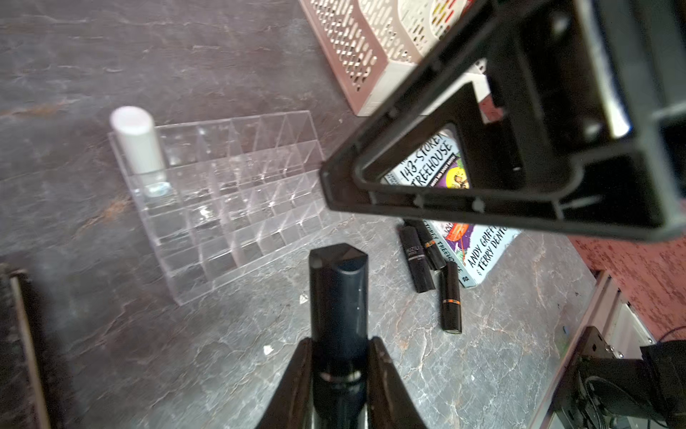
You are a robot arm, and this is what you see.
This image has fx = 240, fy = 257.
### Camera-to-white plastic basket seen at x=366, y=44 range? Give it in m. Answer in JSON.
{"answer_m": 0.33}

